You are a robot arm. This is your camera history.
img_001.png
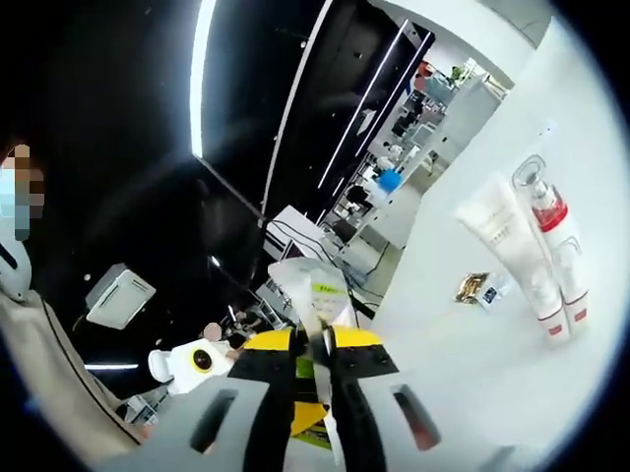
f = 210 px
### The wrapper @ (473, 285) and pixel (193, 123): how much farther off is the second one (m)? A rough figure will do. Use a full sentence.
Behind the wrapper @ (473, 285), at a greater camera distance, sits pixel (193, 123), by 1.2 m.

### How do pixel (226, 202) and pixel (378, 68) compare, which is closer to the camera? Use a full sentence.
Checking pixel (226, 202) against pixel (378, 68), the one with less depth is pixel (226, 202).

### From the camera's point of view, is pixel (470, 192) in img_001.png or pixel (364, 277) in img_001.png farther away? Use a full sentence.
Out of pixel (364, 277) in img_001.png and pixel (470, 192) in img_001.png, the one further from the camera is pixel (364, 277) in img_001.png.

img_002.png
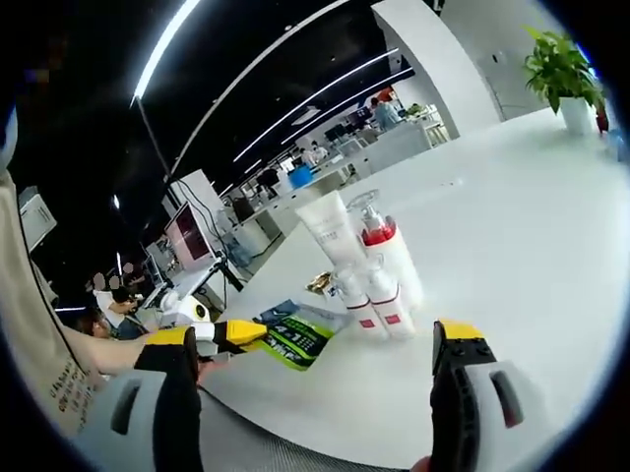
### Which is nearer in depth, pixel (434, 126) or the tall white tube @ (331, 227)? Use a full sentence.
For pixel (434, 126) versus the tall white tube @ (331, 227), closer to the camera is the tall white tube @ (331, 227).

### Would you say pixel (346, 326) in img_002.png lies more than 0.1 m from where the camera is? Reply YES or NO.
YES

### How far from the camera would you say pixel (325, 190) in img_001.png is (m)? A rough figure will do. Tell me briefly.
Pixel (325, 190) in img_001.png sits 5.6 m from the camera.

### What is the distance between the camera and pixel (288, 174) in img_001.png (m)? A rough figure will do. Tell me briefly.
Pixel (288, 174) in img_001.png is at a depth of 4.1 m.

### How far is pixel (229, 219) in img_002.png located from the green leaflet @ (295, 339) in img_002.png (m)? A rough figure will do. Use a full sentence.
The green leaflet @ (295, 339) in img_002.png lies at a distance from pixel (229, 219) in img_002.png of about 3.8 m.

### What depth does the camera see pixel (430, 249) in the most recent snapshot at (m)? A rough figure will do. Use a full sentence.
Relative to the camera, pixel (430, 249) in the most recent snapshot sits at a depth of 0.3 m.

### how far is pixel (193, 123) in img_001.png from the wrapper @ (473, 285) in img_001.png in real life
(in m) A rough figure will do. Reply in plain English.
Straight-line distance, the wrapper @ (473, 285) in img_001.png to pixel (193, 123) in img_001.png: 2.1 m.

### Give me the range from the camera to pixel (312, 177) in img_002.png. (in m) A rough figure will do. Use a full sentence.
The distance from the camera to pixel (312, 177) in img_002.png is 3.0 m.

